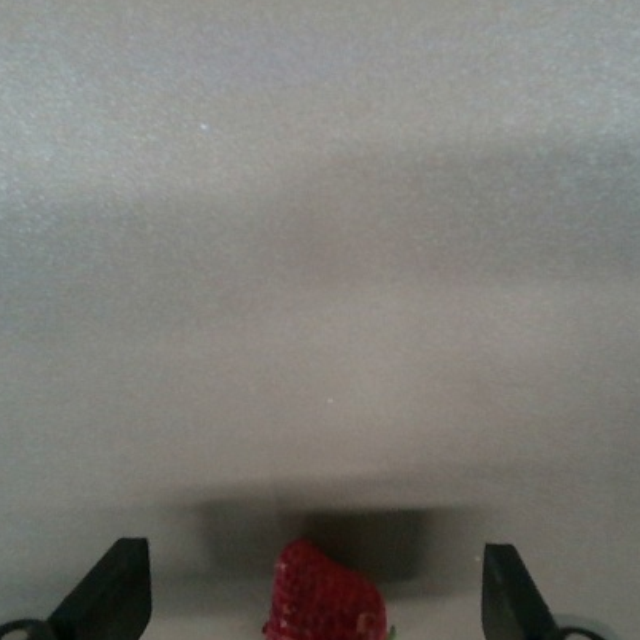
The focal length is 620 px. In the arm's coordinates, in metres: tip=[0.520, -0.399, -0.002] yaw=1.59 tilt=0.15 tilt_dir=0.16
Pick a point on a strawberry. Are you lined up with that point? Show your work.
Strawberry: pixel (327, 636)
Where the gripper would land: (316, 582)
Offset right in the image: about 0.003 m
Offset up in the image: about -0.001 m
Image right, in the arm's axes = (cos(yaw), sin(yaw)) = (cos(1.59), sin(1.59)) = (-0.019, 1.000)
Image up, in the arm's axes = (-sin(yaw), cos(yaw)) = (-1.000, -0.019)
Move = offset right * image right + offset up * image up = 0.003 * (-0.019, 1.000) + (-0.001) * (-1.000, -0.019) = (0.001, 0.003) m
New position = tip + move = (0.520, -0.399) + (0.001, 0.003) = (0.521, -0.396) m
Length of the move = sqrt(0.001^2 + 0.003^2) = 0.003 m
Lined up (within 0.02 m)? 0.003 < 0.02, so yes
